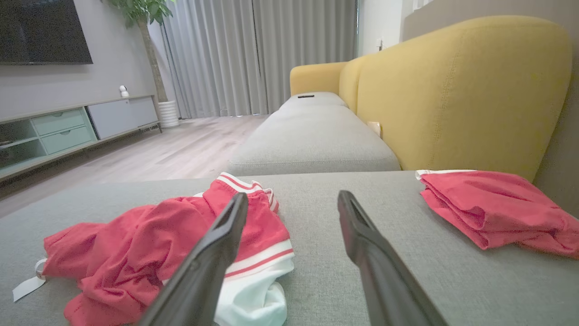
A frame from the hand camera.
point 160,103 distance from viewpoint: 10.3 feet
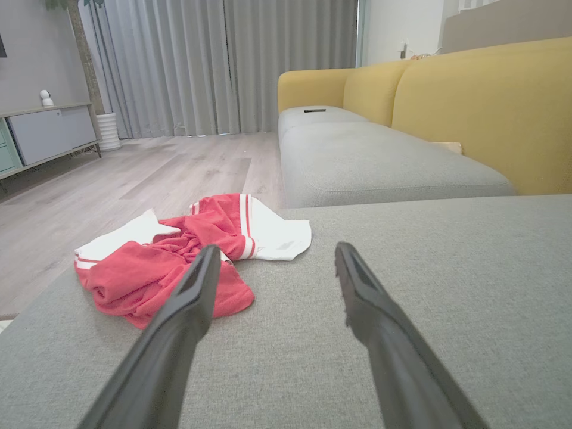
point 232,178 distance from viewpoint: 6.6 feet
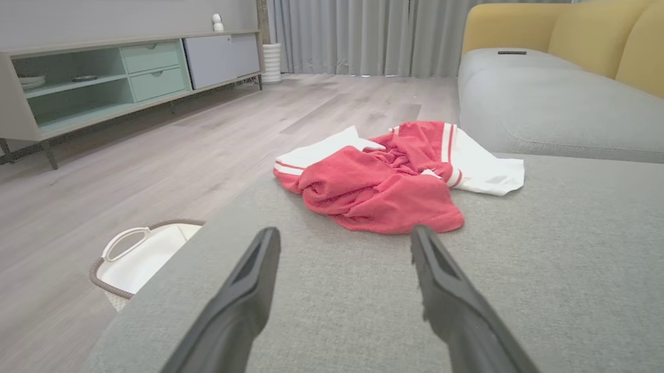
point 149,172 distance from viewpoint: 4.9 feet
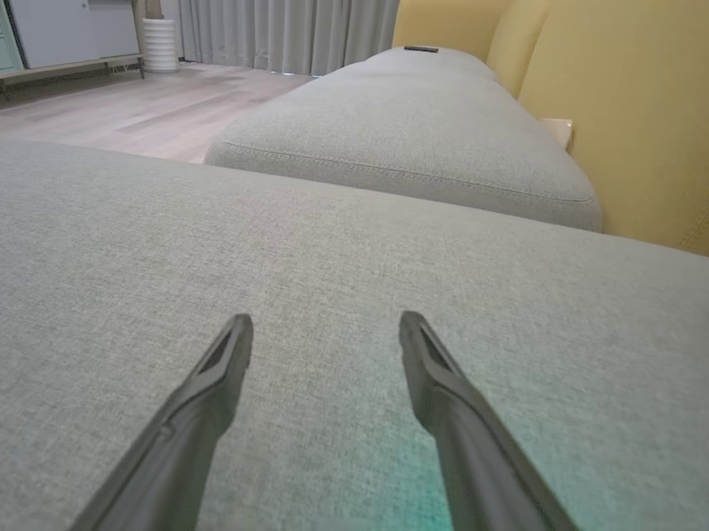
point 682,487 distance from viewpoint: 0.4 feet
